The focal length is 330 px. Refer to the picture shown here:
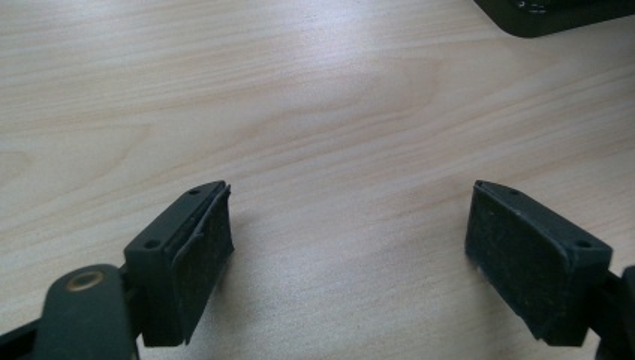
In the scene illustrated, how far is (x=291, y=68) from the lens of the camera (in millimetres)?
144

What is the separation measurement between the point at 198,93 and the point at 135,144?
0.03 meters

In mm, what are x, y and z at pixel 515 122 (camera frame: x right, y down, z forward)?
(80, -23, 130)

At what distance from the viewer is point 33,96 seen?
13.5 centimetres

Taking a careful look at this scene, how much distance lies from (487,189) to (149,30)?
163mm

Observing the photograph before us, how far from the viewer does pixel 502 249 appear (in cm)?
7.7

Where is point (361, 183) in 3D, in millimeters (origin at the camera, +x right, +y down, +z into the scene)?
(16, 1, 116)

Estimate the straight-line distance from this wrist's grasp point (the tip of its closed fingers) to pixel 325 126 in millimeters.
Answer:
33

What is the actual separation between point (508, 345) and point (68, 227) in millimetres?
142

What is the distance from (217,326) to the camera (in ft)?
0.31

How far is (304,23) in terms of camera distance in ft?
0.52

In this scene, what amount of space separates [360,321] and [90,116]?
0.13m

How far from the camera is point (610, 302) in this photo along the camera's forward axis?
0.06 meters

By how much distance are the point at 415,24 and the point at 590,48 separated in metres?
0.08

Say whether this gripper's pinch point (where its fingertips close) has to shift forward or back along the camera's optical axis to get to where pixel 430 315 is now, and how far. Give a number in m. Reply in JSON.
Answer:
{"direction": "back", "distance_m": 0.018}

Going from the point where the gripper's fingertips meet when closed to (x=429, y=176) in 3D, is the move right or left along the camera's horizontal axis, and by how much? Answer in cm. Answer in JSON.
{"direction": "right", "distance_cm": 3.1}

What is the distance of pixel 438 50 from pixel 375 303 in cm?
11.7

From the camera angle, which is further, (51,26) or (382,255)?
(51,26)

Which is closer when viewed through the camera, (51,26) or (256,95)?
(256,95)

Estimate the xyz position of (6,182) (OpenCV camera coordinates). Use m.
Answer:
(-0.112, 0.001, 0.116)

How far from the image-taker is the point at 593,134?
0.13 m

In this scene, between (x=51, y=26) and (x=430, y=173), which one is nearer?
(x=430, y=173)

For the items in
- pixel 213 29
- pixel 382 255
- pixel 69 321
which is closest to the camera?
pixel 69 321

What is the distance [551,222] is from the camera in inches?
2.69

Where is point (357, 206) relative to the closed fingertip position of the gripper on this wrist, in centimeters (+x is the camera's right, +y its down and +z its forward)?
(0.4, 0.2, -0.1)

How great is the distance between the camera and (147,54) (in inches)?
5.81

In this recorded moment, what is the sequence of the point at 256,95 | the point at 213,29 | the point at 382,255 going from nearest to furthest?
1. the point at 382,255
2. the point at 256,95
3. the point at 213,29
